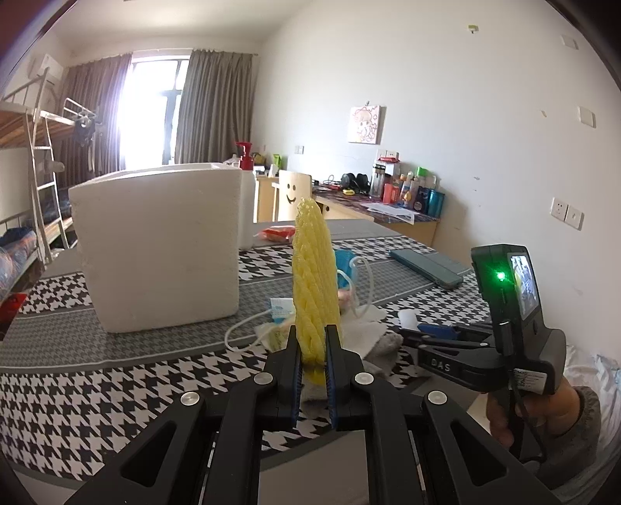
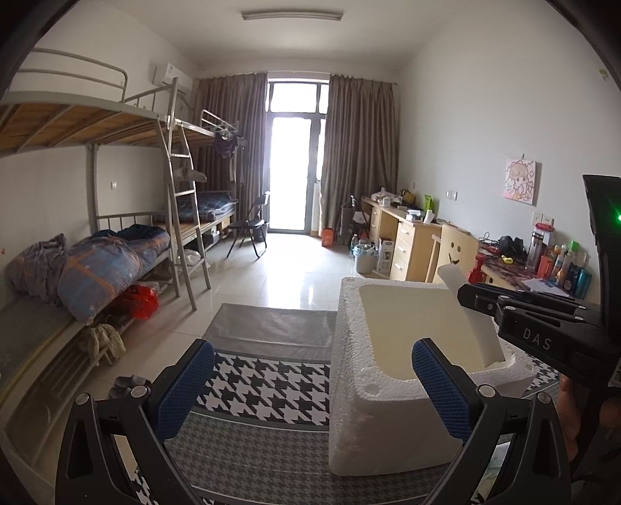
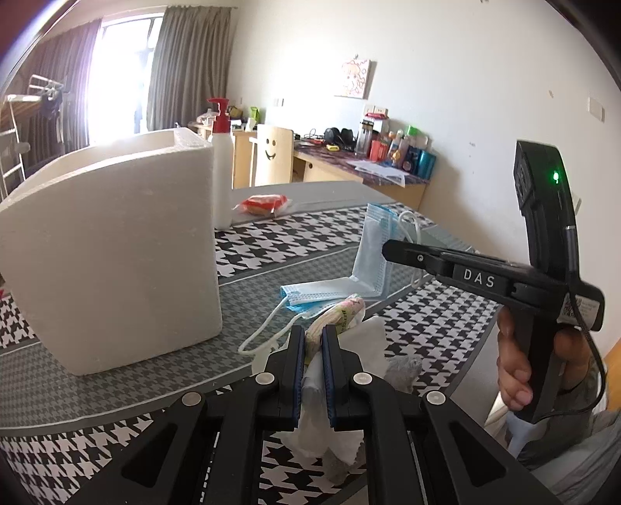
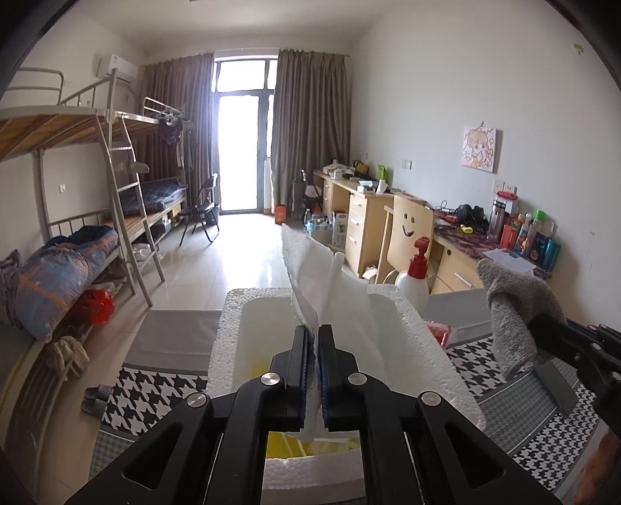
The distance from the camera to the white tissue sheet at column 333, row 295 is 0.14 meters.
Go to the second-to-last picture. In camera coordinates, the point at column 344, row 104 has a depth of 1.34 meters.
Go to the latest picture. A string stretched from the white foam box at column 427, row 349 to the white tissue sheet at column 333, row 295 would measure 0.09 meters.
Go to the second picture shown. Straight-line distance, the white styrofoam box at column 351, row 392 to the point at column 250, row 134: 3.84 meters.
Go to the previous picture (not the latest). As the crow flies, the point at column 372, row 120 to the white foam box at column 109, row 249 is 1.40 meters.
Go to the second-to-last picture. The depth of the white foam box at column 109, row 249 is 0.10 meters.
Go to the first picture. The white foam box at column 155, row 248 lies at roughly 0.18 meters from the camera.
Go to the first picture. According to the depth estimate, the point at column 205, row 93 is 2.61 meters from the camera.
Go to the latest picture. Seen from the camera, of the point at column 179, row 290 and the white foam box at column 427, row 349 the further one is the point at column 179, row 290.
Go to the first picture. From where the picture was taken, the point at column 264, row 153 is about 2.95 meters away.
